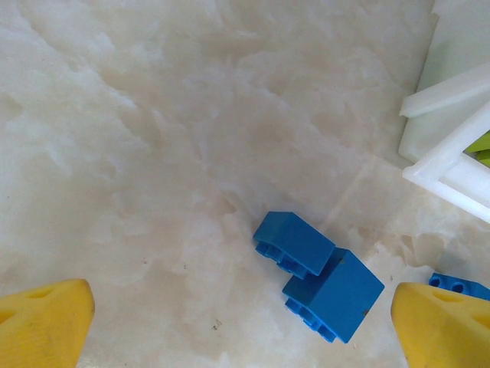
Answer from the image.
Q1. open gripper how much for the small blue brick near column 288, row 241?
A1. 4.1 cm

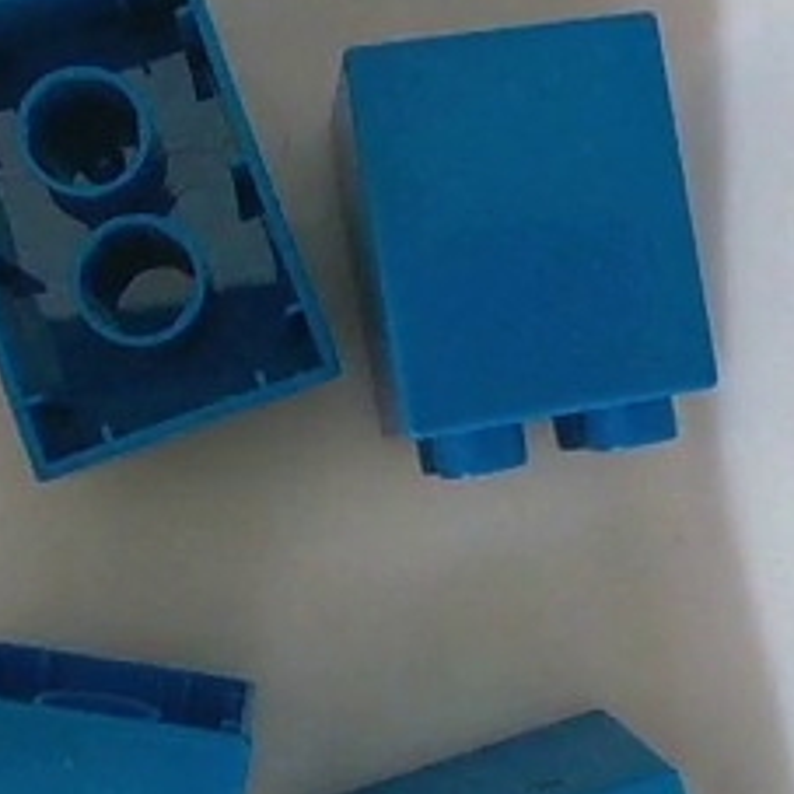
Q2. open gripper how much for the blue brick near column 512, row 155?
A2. 3.2 cm

